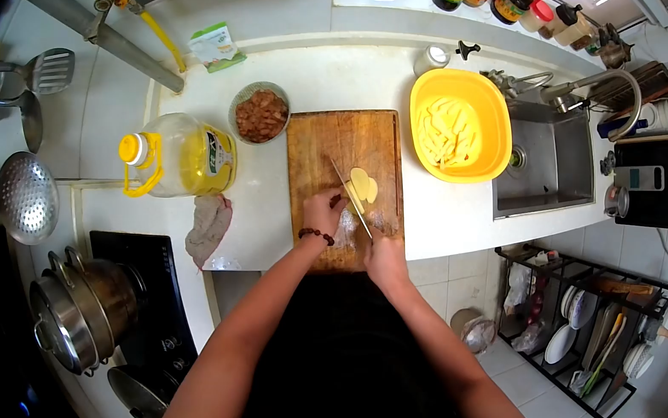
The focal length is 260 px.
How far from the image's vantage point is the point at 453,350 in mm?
348

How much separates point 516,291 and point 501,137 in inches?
43.95

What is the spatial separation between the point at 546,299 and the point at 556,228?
2.587 feet

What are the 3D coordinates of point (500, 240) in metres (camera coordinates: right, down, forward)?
(0.484, 0.101, 0.655)

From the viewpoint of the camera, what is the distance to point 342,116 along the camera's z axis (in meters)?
0.602

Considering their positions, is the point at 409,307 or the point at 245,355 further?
the point at 409,307

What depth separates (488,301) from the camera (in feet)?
4.748

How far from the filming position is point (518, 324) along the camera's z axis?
1.447m

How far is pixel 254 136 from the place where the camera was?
1.892 ft

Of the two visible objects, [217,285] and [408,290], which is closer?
[408,290]

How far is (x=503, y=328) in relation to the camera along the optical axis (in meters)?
1.354

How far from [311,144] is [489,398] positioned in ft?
2.019

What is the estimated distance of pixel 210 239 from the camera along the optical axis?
2.089ft

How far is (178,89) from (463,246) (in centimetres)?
91.5

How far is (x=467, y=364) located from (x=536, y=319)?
128.4cm

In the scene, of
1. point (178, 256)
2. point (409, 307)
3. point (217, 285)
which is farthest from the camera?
point (217, 285)

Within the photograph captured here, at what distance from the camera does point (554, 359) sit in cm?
81.5

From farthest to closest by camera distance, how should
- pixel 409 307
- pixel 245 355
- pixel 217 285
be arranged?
pixel 217 285 > pixel 409 307 > pixel 245 355

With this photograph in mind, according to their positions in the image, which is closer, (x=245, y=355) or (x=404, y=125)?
(x=245, y=355)

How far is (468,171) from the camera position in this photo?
2.028ft

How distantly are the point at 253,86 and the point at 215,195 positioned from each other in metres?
0.276

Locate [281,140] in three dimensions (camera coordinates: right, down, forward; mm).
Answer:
(-131, -165, 617)

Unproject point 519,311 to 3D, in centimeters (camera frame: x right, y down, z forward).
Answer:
(131.1, 77.9, 144.7)
